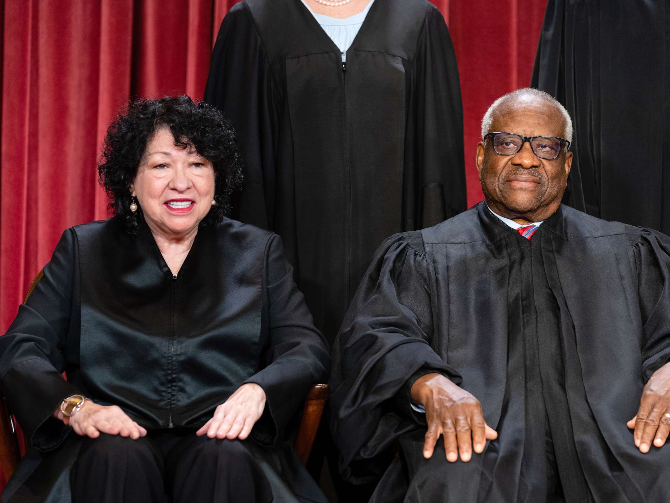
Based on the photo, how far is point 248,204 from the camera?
18.8 feet

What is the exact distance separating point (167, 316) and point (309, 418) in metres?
0.61

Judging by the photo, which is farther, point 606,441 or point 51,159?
point 51,159

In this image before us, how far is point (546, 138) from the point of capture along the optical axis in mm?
5161

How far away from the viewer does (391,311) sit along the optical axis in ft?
15.3

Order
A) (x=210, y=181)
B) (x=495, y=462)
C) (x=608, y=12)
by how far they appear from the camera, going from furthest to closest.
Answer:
(x=608, y=12) → (x=210, y=181) → (x=495, y=462)

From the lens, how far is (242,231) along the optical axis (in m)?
5.21

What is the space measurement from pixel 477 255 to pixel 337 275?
0.87 meters

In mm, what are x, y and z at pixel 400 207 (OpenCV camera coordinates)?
(246, -164, 5763)

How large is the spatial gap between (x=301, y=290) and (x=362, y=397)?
136cm

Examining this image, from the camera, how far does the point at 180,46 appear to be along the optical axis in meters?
7.03

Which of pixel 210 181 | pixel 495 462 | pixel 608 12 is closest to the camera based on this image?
pixel 495 462

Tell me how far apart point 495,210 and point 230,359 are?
1.10 m

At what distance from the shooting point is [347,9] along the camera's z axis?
5.82 metres

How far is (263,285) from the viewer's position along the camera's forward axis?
4.99m

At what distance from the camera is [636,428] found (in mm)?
4168

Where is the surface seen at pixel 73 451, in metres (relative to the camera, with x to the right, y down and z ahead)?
(-0.71, 0.54, 4.22)

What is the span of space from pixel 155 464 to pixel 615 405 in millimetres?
1305

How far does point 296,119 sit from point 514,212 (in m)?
0.99

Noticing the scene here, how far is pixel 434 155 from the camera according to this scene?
580 cm

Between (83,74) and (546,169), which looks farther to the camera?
(83,74)

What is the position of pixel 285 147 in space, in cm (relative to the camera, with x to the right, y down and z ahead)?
(-19, -39, 580)

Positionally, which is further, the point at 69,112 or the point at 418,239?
the point at 69,112
